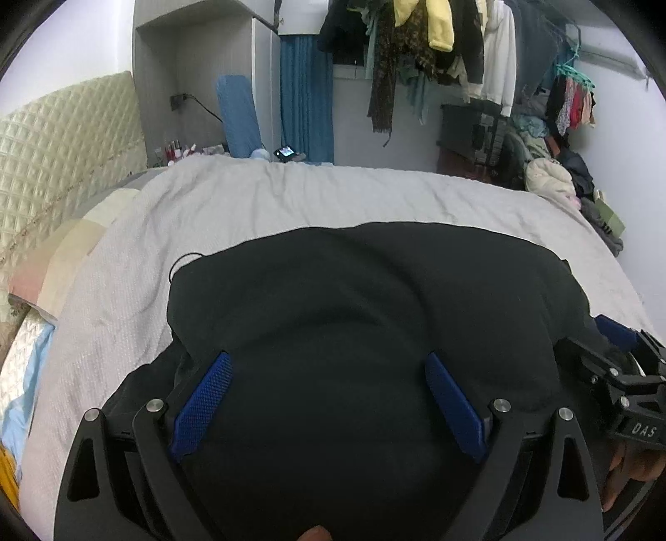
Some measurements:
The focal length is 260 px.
How far does the black garment at pixel 366,316 lie from the point of view of this shot? Tell me briefly.
Answer: Roughly 135 mm from the viewpoint.
Estimate the distance from the camera to the grey bedspread at pixel 291,195. Tell me briefly.
Answer: Somewhere near 603 mm.
Nearer to camera: the spot at 395,147, or the spot at 116,242? Tell me briefly.
Answer: The spot at 116,242, it seems.
From the camera's viewpoint, is the spot at 157,450 closer in than the spot at 306,223? Return a boolean.
Answer: true
Who's closer to the camera, the spot at 457,391 or the spot at 301,130? Answer in a sentence.
Answer: That would be the spot at 457,391.
